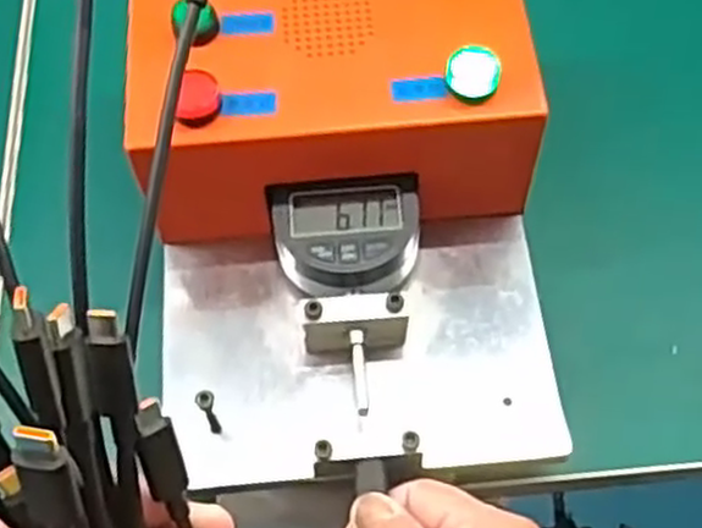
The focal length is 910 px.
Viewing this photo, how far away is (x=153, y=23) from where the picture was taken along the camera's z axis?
348mm

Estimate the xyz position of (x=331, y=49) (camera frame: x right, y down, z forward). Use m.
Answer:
(-0.007, -0.080, 0.343)

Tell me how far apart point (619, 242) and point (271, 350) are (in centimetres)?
17.2

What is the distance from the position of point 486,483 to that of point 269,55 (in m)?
0.18

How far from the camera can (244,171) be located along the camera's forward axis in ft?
1.24

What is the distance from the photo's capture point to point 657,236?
1.367 ft

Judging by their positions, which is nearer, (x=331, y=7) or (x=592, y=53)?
(x=331, y=7)

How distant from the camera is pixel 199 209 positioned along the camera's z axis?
378mm

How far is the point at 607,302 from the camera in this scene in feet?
1.30

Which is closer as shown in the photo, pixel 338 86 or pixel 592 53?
pixel 338 86

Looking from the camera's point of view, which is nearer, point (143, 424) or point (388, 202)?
point (143, 424)

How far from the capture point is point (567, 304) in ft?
1.31

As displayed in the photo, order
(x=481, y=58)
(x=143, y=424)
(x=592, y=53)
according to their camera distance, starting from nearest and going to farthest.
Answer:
(x=143, y=424), (x=481, y=58), (x=592, y=53)

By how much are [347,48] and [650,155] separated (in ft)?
0.58

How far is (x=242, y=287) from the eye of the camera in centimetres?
36.9

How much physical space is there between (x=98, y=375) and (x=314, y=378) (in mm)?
132

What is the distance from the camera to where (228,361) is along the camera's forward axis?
13.87 inches

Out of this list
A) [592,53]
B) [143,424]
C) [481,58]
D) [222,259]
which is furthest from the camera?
[592,53]

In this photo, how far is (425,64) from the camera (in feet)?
1.10

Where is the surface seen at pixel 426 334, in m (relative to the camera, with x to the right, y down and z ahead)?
(0.030, 0.027, 0.356)

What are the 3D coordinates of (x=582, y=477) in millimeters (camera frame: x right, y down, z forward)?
(90, 82, 350)

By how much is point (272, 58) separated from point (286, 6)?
1.03 inches

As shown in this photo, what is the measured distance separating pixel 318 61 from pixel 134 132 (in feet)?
0.23
